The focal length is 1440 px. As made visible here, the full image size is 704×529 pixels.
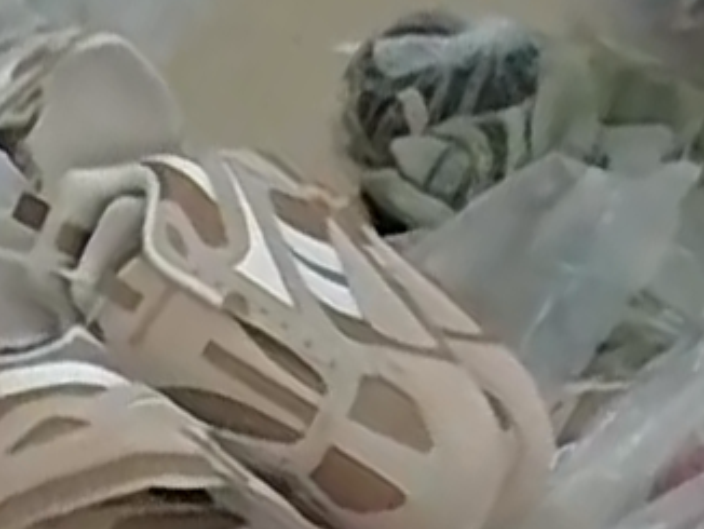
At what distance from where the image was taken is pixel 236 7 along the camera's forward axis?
62.46 inches

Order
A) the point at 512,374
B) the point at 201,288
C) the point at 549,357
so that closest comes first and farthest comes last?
the point at 201,288, the point at 512,374, the point at 549,357

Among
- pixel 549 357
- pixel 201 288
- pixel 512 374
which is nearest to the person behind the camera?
pixel 201 288

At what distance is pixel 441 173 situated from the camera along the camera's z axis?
1246mm

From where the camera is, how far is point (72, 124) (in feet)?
2.722

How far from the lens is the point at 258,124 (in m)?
1.567

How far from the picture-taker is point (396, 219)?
120.7 centimetres

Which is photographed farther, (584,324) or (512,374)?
(584,324)

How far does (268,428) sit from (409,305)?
0.102 metres

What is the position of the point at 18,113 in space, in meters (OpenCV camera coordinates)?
(-0.200, -0.091, 0.863)

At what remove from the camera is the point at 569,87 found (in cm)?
119.2

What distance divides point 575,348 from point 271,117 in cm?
65.8

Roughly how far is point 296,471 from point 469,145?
22.27 inches

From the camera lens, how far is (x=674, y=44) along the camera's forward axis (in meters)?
1.492

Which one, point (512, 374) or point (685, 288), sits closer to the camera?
point (512, 374)

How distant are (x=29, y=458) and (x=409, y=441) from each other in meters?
0.202

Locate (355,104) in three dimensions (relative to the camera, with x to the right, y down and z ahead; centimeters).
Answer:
(0.3, -15.1, 137.7)

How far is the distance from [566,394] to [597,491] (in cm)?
13.2

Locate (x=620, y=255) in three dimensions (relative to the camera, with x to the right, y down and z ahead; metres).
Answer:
(0.182, -0.006, 0.983)

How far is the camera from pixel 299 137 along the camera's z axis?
1.553 m

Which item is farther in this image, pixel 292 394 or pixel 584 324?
pixel 584 324

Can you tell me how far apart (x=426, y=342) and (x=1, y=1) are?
32.93 inches

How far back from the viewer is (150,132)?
31.41 inches
